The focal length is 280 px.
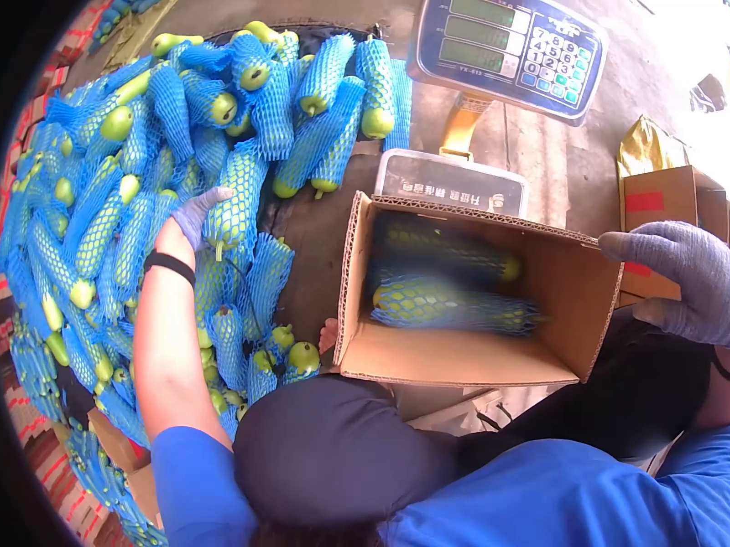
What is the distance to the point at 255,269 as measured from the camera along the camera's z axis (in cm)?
53.9

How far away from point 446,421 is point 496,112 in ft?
2.571

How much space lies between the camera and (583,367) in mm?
251

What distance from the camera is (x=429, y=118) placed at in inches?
21.49

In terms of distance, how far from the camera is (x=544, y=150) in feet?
1.749

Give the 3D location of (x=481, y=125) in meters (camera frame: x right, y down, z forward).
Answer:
(0.256, -0.350, 0.543)

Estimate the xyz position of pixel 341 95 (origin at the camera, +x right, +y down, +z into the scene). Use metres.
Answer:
(-0.058, -0.332, 0.448)

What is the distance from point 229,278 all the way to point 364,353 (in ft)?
1.191

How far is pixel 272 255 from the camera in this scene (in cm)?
53.9

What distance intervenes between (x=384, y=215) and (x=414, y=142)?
252 mm

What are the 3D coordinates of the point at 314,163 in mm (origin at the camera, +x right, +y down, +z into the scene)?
(-106, -216, 518)

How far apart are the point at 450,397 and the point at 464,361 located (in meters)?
0.390

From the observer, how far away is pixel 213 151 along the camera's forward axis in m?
0.475

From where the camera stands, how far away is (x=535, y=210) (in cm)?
56.6

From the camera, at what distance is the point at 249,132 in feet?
1.714

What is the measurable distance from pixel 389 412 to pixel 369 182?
0.486 meters

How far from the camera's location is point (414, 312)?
0.354m

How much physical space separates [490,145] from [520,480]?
0.634 metres
